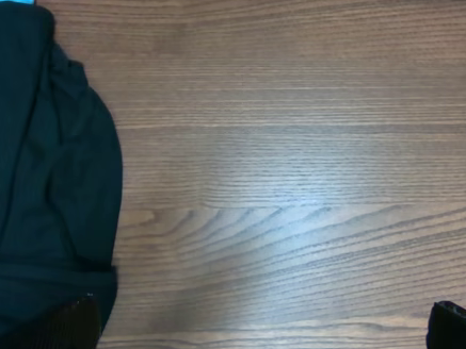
how much further forward from the jaw tips to the black garment at [23, 159]
Answer:
Approx. 22.7 centimetres
Do we move right or left to line up with the black garment at [23, 159]?
Answer:
Left
